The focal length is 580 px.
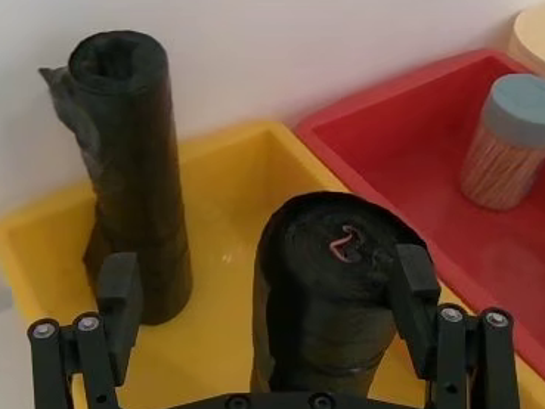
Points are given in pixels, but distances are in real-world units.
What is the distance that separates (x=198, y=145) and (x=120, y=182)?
92 mm

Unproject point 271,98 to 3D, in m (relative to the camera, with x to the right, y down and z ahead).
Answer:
(-0.001, -0.066, 0.362)

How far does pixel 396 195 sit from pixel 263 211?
10.0cm

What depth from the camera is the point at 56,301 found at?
0.319 m

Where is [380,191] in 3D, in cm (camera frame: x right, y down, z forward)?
(7.7, -0.9, 42.0)

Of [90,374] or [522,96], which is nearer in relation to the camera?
[90,374]

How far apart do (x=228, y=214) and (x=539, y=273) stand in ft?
0.671

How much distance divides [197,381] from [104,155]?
13.5cm

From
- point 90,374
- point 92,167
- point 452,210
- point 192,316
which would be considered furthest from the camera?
point 452,210

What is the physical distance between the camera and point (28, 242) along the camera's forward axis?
0.983 feet

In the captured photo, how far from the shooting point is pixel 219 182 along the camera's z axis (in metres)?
0.360

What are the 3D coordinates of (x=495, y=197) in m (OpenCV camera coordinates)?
(0.153, -0.005, 0.406)

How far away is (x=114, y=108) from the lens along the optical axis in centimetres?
23.2

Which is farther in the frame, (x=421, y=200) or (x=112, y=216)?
(x=421, y=200)

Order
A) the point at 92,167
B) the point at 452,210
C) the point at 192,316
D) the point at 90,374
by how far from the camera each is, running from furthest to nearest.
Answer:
1. the point at 452,210
2. the point at 192,316
3. the point at 92,167
4. the point at 90,374

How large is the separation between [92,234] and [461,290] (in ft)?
0.634

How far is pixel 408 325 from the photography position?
159 mm

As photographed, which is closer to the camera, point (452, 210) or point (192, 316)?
point (192, 316)

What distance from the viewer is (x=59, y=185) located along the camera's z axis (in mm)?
311

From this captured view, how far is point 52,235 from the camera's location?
0.306m

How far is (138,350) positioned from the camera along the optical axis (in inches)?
12.53

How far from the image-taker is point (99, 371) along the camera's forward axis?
0.142 meters

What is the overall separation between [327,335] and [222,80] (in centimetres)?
19.4
